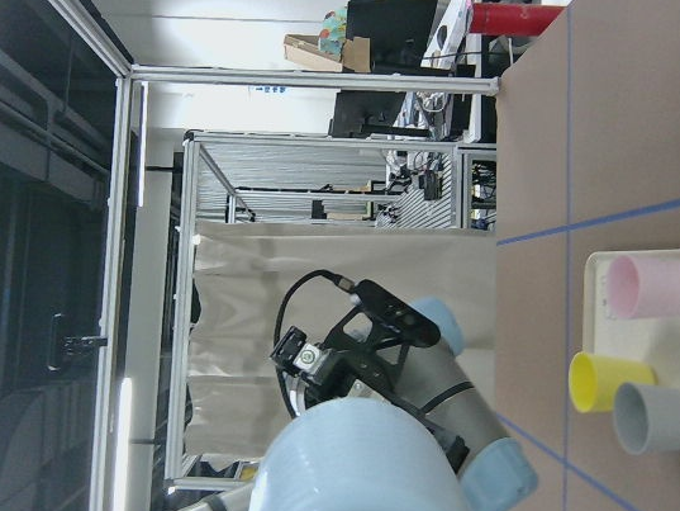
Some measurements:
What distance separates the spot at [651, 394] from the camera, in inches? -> Looks like 25 inches.
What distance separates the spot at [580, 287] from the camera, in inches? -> Looks like 39 inches.
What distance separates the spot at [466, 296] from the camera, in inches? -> Looks like 78 inches.
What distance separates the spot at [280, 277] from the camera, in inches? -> Looks like 78 inches.
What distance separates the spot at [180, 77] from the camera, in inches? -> Looks like 55 inches.
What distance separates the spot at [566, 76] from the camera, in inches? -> Looks like 42 inches.
